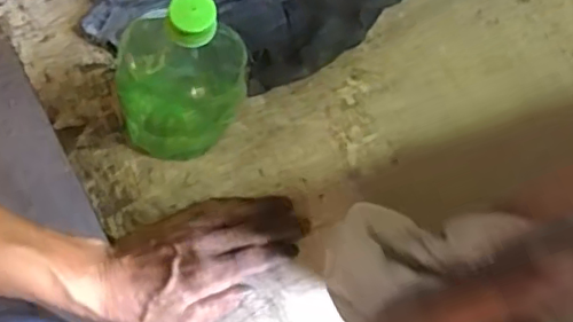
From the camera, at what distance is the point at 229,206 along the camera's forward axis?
517 mm

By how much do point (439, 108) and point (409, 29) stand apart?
84mm

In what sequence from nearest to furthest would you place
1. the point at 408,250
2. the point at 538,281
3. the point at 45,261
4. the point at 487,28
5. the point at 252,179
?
1. the point at 538,281
2. the point at 408,250
3. the point at 45,261
4. the point at 252,179
5. the point at 487,28

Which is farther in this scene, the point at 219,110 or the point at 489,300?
the point at 219,110

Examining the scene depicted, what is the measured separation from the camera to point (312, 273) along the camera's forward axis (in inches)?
21.25

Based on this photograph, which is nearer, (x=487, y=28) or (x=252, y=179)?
(x=252, y=179)

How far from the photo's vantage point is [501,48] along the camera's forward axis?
0.615 metres

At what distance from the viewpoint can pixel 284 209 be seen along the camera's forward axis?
1.771ft

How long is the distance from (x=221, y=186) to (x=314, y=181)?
0.256ft

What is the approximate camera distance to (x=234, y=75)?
0.448 meters

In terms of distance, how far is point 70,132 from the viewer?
1.833ft

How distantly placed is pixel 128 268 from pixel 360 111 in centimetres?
24.2

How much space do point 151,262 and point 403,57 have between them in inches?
11.60

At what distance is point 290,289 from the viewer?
20.97 inches

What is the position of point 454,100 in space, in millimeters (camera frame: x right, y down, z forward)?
(149, -55, 595)

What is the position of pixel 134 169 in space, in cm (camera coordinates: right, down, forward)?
(-12.8, 0.6, 55.1)

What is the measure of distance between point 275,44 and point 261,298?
0.719ft

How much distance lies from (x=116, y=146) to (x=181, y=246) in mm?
123

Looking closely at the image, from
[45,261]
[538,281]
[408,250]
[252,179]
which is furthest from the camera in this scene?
[252,179]

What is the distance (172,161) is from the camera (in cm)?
55.5

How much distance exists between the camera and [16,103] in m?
1.426

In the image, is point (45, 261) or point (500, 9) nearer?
point (45, 261)

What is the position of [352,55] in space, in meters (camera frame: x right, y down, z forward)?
(0.060, -0.097, 0.600)
